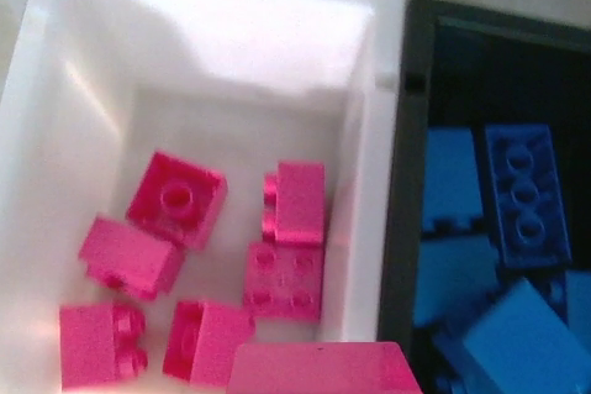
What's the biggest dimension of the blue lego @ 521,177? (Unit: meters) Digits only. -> 0.07
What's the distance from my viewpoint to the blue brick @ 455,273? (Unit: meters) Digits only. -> 0.20
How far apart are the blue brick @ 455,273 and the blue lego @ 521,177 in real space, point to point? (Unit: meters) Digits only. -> 0.06
